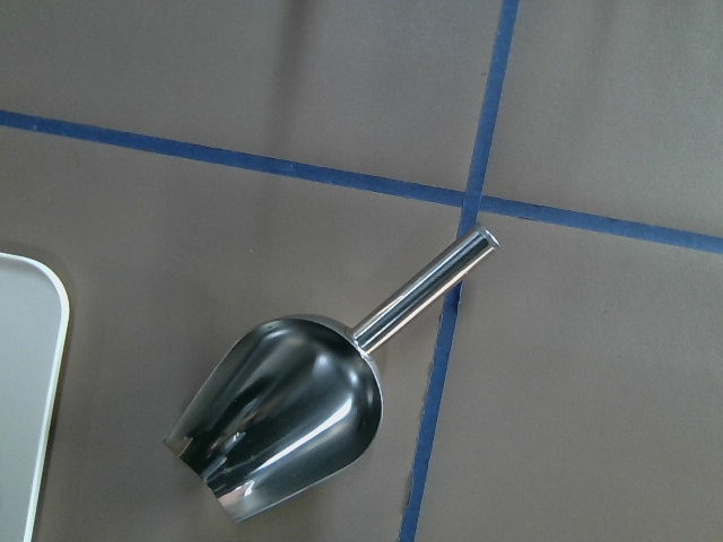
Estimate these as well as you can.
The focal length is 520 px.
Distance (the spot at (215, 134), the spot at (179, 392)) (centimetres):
17.0
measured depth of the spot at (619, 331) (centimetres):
33.1
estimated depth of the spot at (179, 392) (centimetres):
34.5
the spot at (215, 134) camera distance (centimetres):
33.7
